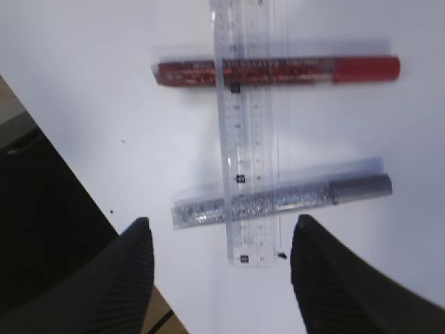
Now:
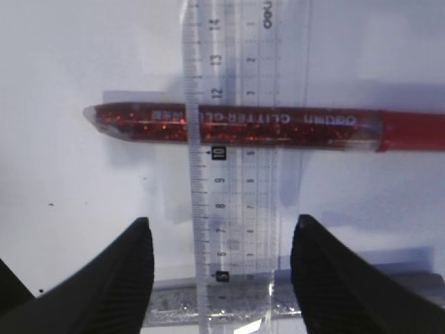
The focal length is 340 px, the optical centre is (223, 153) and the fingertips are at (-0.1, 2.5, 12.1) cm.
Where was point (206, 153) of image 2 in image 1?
[227, 91]
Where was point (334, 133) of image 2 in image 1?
[305, 71]
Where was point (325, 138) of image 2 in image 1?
[300, 75]
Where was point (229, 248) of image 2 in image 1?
[244, 159]
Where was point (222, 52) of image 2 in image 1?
[234, 21]
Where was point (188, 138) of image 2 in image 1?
[216, 81]
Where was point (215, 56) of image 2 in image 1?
[230, 23]
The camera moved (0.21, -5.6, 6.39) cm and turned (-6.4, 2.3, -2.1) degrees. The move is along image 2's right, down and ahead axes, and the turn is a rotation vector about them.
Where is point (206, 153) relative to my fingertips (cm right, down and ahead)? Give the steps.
Same point in image 1: (227, 91)
Lens distortion: small
With the camera's turn undone = (227, 91) rotated by (6.4, -2.3, 2.1) degrees = (216, 51)
Shift in y = 51 - 153 = -102 px
Pixels from centre = 51 - 153 = -102 px
Depth = (focal length · move down - pixels from centre · move ahead) / shift = (340 · (-5.6) - (-102) · 6.39) / (-102) = (-1904 - (-651.78)) / (-102) = -1252.22 / (-102) = 12.3 cm
Right of the camera = (x - centre x) · depth / focal length = (206 - 223) · 12.3 / 340 = -0.6 cm
Down from the camera = (y - centre y) · depth / focal length = (153 - 153) · 12.3 / 340 = 0.0 cm
Offset = (right, down, depth) - fingertips = (-0.6, 0.0, 12.3) - (-0.1, 2.5, 12.1) = (-0.5, -2.5, 0.2) cm
Between the fingers? no
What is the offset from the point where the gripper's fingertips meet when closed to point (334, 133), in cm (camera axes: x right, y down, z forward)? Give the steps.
Same point in image 1: (305, 71)
Lens distortion: small
With the camera's turn undone = (305, 71) rotated by (6.4, -2.3, 2.1) degrees = (297, 33)
Shift in y = 33 - 133 = -100 px
Pixels from centre = 33 - 153 = -120 px
Depth = (focal length · move down - pixels from centre · move ahead) / shift = (340 · (-5.6) - (-120) · 6.39) / (-100) = (-1904 - (-766.8)) / (-100) = -1137.2 / (-100) = 11.4 cm
Right of the camera = (x - centre x) · depth / focal length = (334 - 223) · 11.4 / 340 = 3.7 cm
Down from the camera = (y - centre y) · depth / focal length = (133 - 153) · 11.4 / 340 = -0.7 cm
Offset = (right, down, depth) - fingertips = (3.7, -0.7, 11.4) - (-0.1, 2.5, 12.1) = (3.8, -3.2, -0.7) cm
Between the fingers? no
